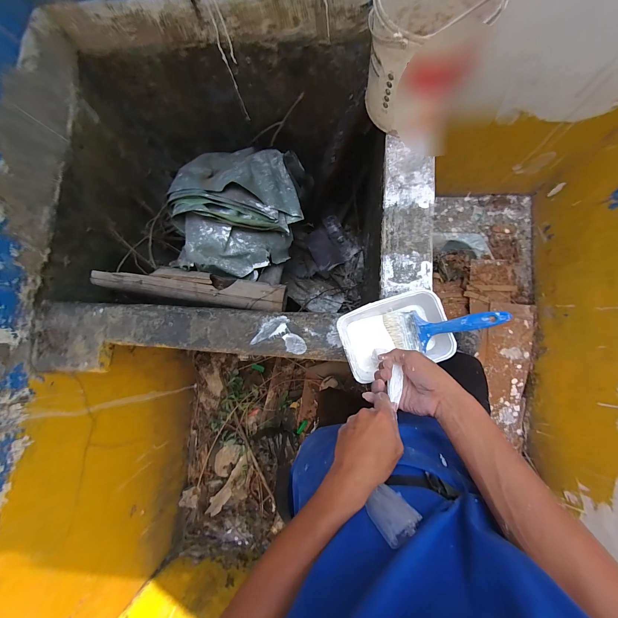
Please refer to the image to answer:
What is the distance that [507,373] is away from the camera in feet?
3.781

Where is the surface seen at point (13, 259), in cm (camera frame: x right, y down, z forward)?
(-62.4, -10.4, 60.5)

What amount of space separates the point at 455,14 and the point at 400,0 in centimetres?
10.1

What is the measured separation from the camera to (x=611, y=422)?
82.0cm

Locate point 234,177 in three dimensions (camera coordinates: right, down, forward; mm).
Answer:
(-180, -318, 694)

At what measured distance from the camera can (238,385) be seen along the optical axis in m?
1.315

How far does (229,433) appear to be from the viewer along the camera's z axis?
48.16 inches

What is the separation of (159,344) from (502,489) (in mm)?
612

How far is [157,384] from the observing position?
108.0 cm

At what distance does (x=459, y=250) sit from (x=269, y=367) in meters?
1.008

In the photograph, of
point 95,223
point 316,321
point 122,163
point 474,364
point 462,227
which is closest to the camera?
point 316,321

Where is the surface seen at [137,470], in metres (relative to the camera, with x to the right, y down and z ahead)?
(-0.596, 0.563, 0.994)

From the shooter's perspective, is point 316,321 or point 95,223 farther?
point 95,223

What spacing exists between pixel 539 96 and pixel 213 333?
1.004 meters

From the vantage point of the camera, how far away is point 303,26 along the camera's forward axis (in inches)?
25.19

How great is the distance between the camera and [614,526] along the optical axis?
0.798 metres

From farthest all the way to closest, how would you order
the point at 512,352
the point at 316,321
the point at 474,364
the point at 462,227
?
1. the point at 462,227
2. the point at 512,352
3. the point at 474,364
4. the point at 316,321

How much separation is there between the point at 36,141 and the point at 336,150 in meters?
0.748

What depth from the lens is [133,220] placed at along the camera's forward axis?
922mm

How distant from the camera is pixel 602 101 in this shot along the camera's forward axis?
0.758 m

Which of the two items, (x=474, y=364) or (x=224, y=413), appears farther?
(x=224, y=413)

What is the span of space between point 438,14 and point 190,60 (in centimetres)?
58.4

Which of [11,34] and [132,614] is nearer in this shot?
[11,34]
